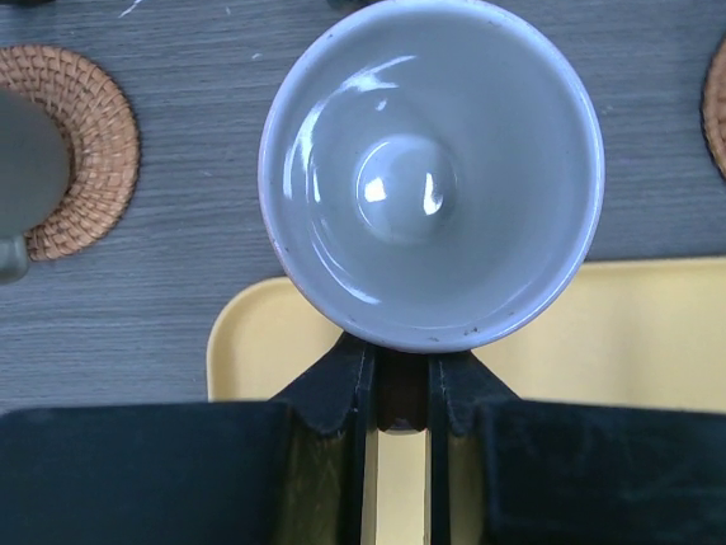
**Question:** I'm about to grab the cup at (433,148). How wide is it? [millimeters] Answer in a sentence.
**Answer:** The span of the cup at (433,148) from edge to edge is 67mm.

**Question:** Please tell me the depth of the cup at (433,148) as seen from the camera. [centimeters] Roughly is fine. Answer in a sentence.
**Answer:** The estimated depth of the cup at (433,148) from the camera is 12cm.

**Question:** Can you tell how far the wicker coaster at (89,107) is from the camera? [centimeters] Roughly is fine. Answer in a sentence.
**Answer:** The range from the camera to the wicker coaster at (89,107) is 22cm.

